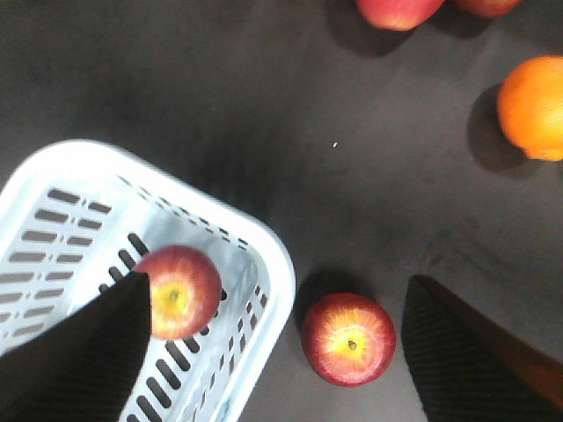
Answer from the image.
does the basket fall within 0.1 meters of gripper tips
no

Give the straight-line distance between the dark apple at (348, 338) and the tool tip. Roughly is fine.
0.25 meters

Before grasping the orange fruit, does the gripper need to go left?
no

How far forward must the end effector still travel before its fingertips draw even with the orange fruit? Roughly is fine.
0.29 meters

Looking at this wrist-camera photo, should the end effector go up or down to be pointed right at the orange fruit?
up

